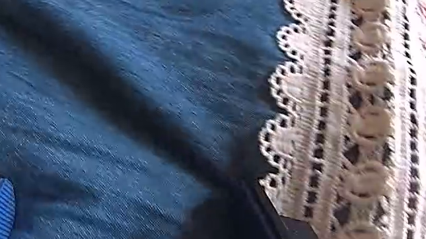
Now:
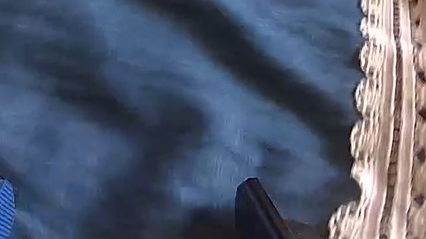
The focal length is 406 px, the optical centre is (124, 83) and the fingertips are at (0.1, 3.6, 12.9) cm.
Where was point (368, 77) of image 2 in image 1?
[280, 108]
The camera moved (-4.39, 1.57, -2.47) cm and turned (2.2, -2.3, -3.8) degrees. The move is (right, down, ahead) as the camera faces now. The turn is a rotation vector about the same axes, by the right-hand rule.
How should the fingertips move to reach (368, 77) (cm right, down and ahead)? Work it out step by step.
Same point in image 1: (280, 108)
Lens distortion: too large to triangulate
Estimated depth ≈ 14.2 cm
Right of the camera ≈ 9.8 cm
Down from the camera ≈ -0.2 cm
From the fingertips = (right, down, depth) - fingertips = (9.8, -0.2, 14.2) - (0.1, 3.6, 12.9) = (9.7, -3.8, 1.3) cm
Between the fingers? no
